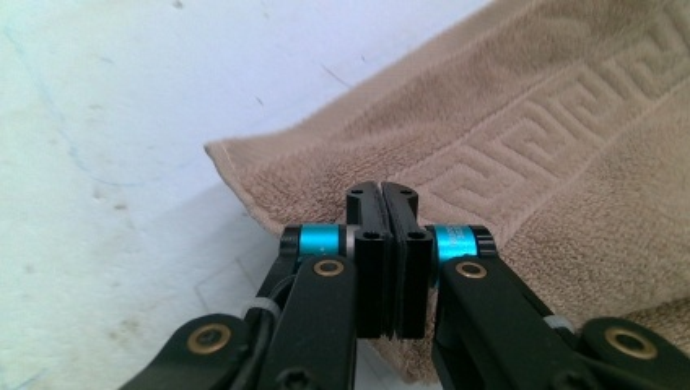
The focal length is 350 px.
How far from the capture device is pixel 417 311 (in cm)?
8.2

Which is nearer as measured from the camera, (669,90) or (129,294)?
(129,294)

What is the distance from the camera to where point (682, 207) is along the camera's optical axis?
0.155m

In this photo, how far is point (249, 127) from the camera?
179 millimetres

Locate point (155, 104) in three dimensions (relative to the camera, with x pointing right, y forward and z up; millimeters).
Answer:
(-100, 185, 48)

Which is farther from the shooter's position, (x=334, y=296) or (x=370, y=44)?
(x=370, y=44)

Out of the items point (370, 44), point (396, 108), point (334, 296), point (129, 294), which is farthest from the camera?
point (370, 44)

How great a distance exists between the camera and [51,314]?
0.447ft

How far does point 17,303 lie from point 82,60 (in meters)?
0.135

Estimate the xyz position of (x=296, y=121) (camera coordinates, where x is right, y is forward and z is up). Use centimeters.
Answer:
(-2.5, 18.2, 3.8)

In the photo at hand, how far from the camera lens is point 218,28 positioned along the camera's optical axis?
0.698ft

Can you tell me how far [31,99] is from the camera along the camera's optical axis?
0.608ft

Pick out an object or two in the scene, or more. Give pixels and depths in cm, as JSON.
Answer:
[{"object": "towel", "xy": [528, 122], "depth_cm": 18.0}]

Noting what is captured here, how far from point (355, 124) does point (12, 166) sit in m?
0.165

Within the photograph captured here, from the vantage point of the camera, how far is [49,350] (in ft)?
0.428

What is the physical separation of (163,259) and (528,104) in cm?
19.1

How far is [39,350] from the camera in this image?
5.14 inches

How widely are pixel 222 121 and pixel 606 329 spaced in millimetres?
174
